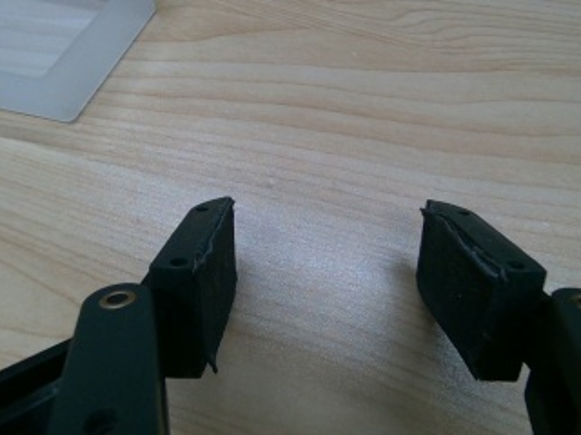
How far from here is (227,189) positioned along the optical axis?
0.401 ft

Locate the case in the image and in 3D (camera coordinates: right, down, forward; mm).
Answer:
[28, 55], at (-102, -63, 153)

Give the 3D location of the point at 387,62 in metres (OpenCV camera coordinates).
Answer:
(0.037, -0.060, 0.151)

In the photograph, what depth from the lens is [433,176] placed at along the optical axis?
4.91 inches

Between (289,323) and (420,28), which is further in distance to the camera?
(420,28)

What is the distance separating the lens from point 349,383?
9.5 cm

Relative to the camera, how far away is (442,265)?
0.081 metres

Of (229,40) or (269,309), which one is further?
(229,40)

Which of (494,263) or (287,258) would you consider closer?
(494,263)

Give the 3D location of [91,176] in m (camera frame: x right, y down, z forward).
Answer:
(-0.063, -0.013, 0.125)

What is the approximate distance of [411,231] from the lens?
0.115 m

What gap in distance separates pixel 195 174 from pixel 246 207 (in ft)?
0.068

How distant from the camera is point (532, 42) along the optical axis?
15.8 cm

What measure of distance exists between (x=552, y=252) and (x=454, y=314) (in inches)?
2.19

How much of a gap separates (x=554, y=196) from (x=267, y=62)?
0.359 feet

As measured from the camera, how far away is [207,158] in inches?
5.04

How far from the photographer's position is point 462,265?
74mm

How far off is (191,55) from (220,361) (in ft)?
0.378
